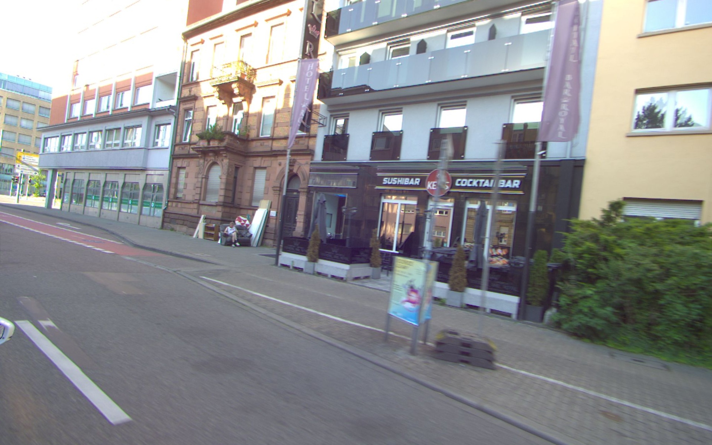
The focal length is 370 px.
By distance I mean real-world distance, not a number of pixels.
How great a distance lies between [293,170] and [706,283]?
15.5 meters

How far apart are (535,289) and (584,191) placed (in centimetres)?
503

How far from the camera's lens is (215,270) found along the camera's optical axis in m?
10.5

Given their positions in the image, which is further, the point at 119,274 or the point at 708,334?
the point at 119,274

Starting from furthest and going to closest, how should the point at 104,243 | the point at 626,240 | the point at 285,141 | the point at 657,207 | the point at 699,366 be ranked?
the point at 285,141 > the point at 104,243 > the point at 657,207 > the point at 626,240 > the point at 699,366

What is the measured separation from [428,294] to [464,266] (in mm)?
3924

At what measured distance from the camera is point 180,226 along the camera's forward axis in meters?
23.7

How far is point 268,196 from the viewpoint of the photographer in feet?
63.5

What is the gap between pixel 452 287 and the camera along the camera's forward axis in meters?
9.04

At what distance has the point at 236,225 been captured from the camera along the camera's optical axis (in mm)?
20279

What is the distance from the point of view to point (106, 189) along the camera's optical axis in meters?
30.8

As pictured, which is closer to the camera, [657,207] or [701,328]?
[701,328]

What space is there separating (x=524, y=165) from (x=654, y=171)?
135 inches

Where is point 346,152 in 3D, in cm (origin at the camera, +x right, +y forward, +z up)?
(-53, 1664, 350)

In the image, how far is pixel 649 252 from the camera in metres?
6.91

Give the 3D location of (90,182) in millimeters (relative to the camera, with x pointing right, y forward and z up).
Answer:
(-23983, 32846, 4307)

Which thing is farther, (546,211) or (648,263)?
(546,211)

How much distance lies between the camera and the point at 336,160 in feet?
55.2

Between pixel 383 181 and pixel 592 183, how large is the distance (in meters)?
7.37

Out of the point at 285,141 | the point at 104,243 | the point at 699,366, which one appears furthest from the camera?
the point at 285,141

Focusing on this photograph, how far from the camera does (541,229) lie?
11816 mm

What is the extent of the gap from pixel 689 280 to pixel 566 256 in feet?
9.95

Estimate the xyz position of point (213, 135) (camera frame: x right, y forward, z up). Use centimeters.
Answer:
(-766, 1942, 493)
